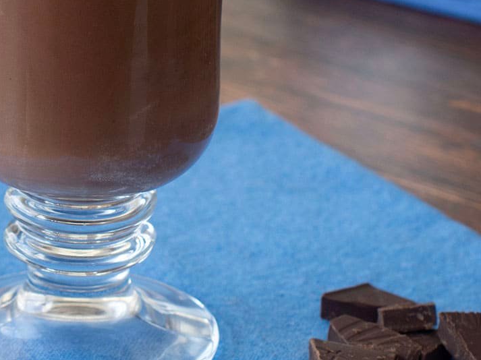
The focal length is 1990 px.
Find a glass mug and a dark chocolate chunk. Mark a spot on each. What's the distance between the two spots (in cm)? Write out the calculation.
Glass mug: pixel (69, 53), depth ≈ 44.4 cm
Dark chocolate chunk: pixel (359, 302), depth ≈ 48.8 cm
Gap in the image plane ≈ 9.4 cm
Depth gap = 48.8 − 44.4 = 4.4 cm
Distance = √(gap in the image plane² + depth gap²) = √(9.4² + 4.4²) = 10.4 cm
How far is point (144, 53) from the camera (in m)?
0.448
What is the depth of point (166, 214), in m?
0.539
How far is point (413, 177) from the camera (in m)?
0.558
